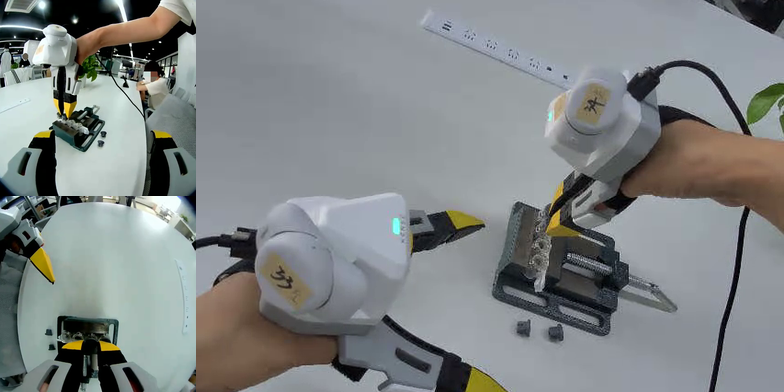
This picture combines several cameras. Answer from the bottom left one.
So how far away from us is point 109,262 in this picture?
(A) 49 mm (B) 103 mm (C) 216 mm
(C) 216 mm
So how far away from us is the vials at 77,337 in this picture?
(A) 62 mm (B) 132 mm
(B) 132 mm
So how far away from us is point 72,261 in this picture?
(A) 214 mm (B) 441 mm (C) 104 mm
(A) 214 mm
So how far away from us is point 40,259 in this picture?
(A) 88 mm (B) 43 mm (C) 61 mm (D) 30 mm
(A) 88 mm
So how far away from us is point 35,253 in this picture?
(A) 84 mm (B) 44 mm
(A) 84 mm
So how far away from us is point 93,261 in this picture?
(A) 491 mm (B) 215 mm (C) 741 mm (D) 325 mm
(B) 215 mm
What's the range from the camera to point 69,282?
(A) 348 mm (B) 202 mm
(B) 202 mm
